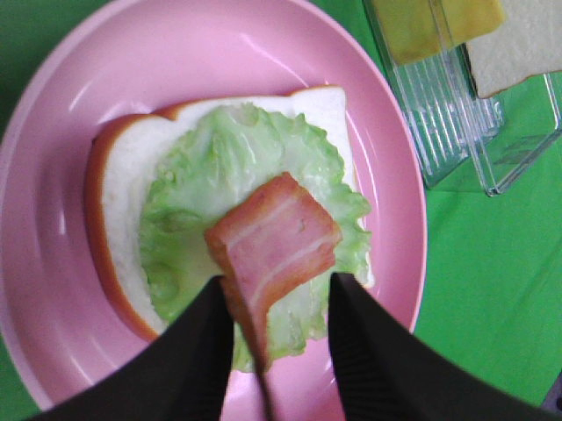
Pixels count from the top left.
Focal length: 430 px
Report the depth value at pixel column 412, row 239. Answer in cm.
25.0 cm.
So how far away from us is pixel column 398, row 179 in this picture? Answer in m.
0.251 m.
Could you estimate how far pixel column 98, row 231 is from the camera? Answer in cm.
15.6 cm.
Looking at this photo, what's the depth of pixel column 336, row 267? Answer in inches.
8.2 in.
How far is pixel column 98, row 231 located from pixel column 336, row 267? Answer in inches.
4.2 in.
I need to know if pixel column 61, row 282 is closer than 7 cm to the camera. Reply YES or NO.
NO.
